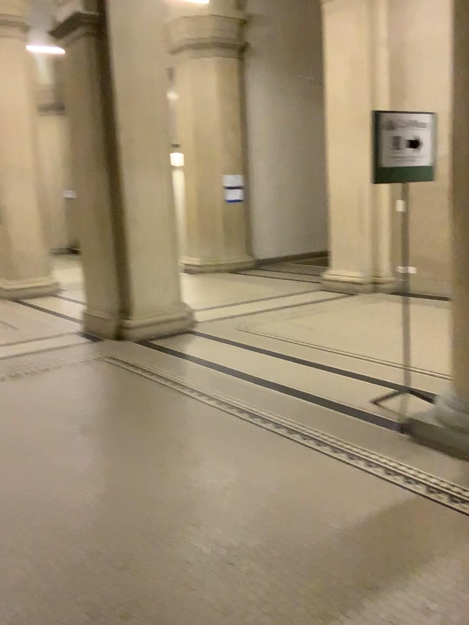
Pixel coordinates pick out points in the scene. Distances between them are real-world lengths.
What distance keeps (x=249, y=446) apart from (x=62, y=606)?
4.96 feet

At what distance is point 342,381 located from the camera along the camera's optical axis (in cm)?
470

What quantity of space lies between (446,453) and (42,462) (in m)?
2.18

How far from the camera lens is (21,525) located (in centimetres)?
288

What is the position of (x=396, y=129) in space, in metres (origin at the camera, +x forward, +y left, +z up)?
(3.58, -0.92, 1.04)

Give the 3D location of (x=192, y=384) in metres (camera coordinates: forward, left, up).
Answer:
(4.88, 0.32, -0.54)

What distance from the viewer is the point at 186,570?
8.06ft

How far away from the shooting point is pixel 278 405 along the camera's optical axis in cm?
430

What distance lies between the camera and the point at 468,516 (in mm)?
2732

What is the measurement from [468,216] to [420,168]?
18.1 inches

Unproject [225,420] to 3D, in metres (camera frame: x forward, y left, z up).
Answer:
(4.08, 0.06, -0.68)

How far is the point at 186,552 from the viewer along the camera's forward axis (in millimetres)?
2576

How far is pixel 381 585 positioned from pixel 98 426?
2260mm

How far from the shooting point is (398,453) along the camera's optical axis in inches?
134

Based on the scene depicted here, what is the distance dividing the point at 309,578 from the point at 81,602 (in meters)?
0.81

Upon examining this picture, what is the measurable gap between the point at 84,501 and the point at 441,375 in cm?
275

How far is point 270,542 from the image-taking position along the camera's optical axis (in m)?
2.60

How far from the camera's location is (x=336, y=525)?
2711mm
